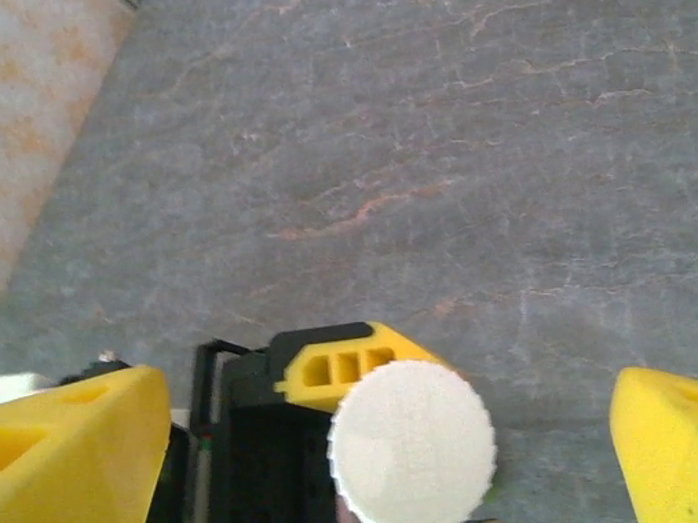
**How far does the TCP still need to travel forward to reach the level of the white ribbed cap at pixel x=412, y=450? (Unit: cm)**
around 2.3 centimeters

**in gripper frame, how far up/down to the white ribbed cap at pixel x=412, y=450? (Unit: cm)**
down by 4.4 centimeters

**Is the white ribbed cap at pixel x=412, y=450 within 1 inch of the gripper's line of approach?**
no

